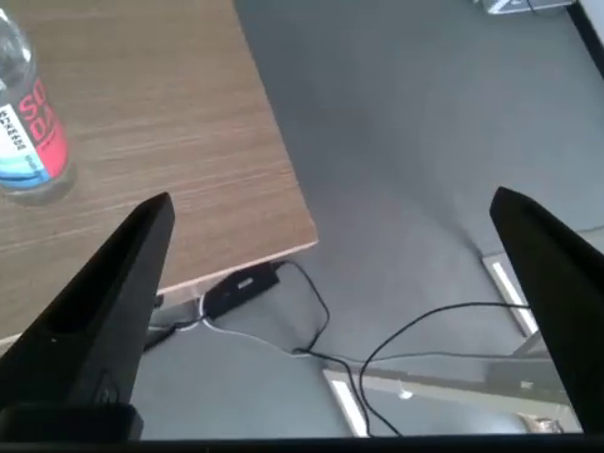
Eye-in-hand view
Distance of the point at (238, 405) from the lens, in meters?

1.049 m

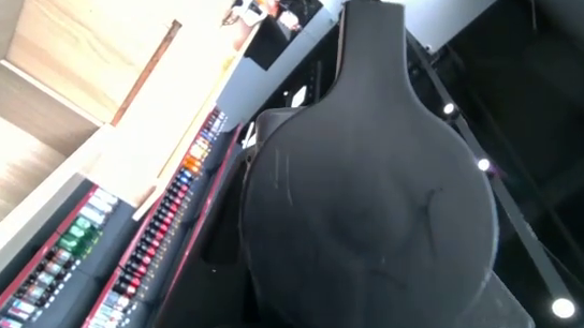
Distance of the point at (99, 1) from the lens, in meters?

0.647 m

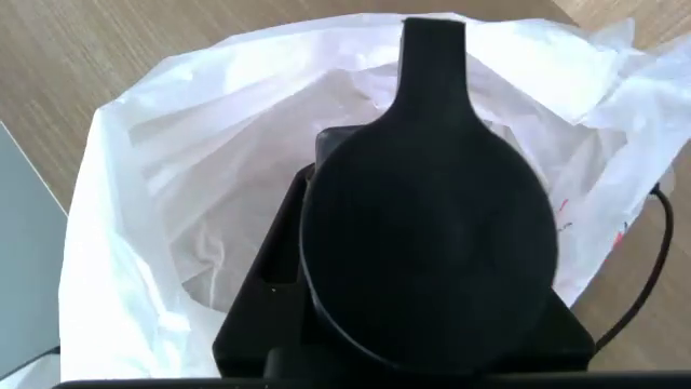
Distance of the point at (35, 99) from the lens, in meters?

0.225 m

